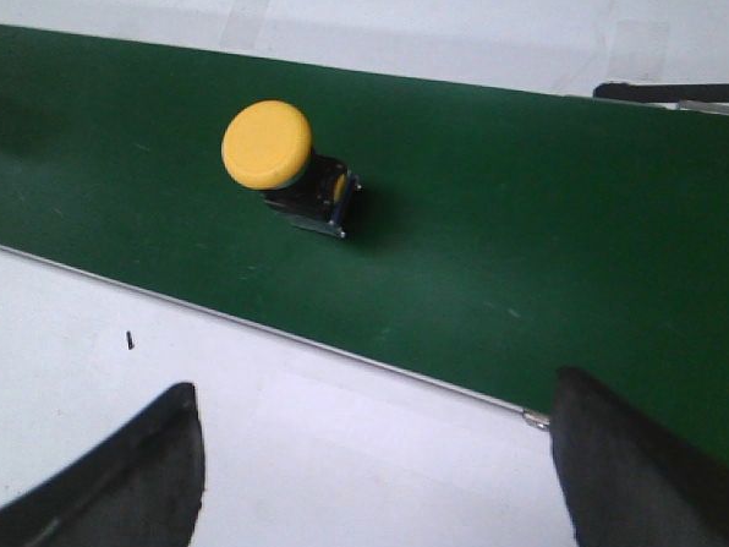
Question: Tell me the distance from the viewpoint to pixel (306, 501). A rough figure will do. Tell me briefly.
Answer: 34 cm.

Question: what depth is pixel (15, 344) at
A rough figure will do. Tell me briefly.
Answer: The depth is 43 cm.

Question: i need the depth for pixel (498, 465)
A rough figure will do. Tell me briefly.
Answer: 32 cm, roughly.

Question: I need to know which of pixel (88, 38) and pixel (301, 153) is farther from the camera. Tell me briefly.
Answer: Pixel (88, 38) is further.

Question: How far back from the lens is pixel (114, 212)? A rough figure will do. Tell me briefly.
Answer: About 35 cm.

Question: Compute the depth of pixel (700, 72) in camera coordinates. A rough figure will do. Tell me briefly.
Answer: The depth is 34 cm.

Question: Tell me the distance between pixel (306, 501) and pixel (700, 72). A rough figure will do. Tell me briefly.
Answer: Best guess: 33 cm.

